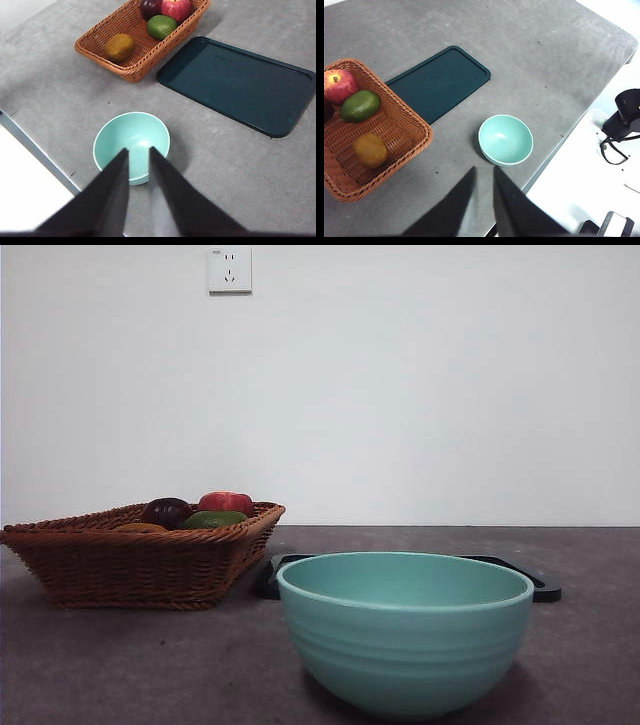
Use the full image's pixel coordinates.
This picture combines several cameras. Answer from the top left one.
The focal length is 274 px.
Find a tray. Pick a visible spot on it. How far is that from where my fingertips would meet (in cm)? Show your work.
Where the fingertips would meet: at (139, 156), depth ≈ 12.3 cm
Tray: at (239, 85), depth ≈ 51.5 cm
Ahead = object depth − fingertip depth = 51.5 − 12.3 = 39.2 cm
Right of the fingertips ≈ 18.8 cm
Down from the fingertips ≈ -3.9 cm
Straight-line distance = √(ahead² + right² + down²) = √(39.2² + 18.8² + (-3.9)²) = 43.6 cm
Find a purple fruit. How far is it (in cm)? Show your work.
Pixel: (151, 6)
Edge pixels: (140, 9), (160, 4)
Apparent span = √((160 − 140)² + (9 − 4)²) = 21 px
Physical span ≈ 5.1 cm
Distance from the camera = focal length × physical span / apparent span = 274 × 5.1 / 21 = 66.5 cm
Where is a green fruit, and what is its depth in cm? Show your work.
Pixel: (162, 26)
Edge pixels: (150, 36), (169, 17)
Apparent span = √((169 − 150)² + (36 − 17)²) = 27 px
Physical span ≈ 5.9 cm
Distance from the camera = focal length × physical span / apparent span = 274 × 5.9 / 27 = 59.9 cm
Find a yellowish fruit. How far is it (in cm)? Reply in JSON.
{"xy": [120, 47], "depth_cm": 59.3}
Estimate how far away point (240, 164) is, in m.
0.42
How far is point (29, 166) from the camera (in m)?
0.49
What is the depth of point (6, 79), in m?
0.68
